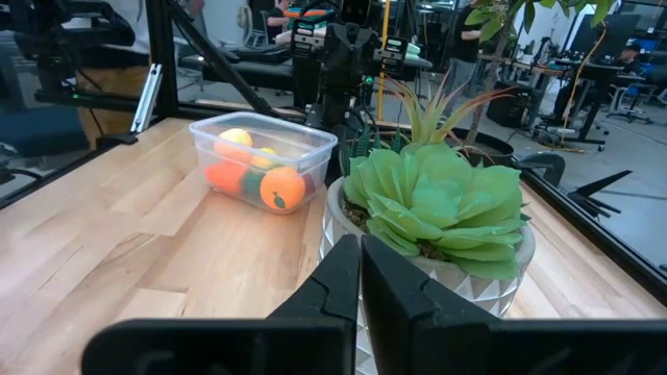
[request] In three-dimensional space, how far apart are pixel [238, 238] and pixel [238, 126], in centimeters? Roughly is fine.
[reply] 19 cm
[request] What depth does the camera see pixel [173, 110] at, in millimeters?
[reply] 713 mm
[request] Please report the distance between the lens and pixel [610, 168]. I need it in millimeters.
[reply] 3035 mm
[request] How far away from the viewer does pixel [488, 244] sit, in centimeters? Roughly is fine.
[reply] 16 cm
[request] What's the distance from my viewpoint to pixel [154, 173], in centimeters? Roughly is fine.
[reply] 49 cm
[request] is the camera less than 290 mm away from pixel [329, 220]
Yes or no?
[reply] yes
